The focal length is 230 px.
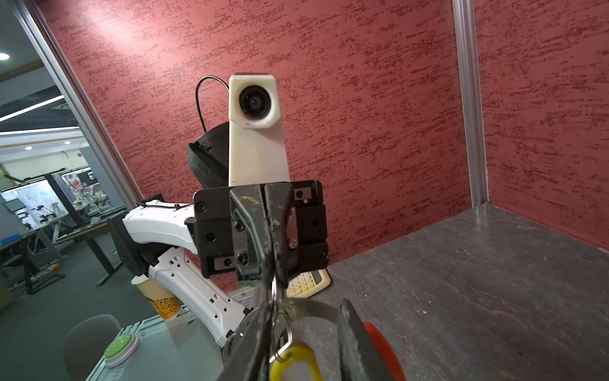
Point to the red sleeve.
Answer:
(384,352)

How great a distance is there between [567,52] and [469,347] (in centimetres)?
57.0

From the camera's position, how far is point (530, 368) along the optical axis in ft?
1.202

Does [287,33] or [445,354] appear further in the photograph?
[287,33]

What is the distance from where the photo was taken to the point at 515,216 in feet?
2.148

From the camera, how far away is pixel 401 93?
2.188ft

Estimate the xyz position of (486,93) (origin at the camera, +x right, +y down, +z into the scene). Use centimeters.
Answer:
(52.0, -26.0, 64.7)

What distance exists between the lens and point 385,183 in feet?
2.433

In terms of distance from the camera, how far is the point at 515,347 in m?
0.395

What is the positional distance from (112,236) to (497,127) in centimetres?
96.2

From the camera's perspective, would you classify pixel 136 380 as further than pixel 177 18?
Yes

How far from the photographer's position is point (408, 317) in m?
0.502

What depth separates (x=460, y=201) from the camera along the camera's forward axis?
0.799 m

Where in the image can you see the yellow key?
[297, 370]

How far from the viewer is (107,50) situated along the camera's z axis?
0.546m

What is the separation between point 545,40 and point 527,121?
0.169m

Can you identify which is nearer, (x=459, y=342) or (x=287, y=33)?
(x=459, y=342)

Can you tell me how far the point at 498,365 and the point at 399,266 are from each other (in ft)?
0.880

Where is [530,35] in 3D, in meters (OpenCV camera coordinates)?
(0.499, -0.321, 0.498)
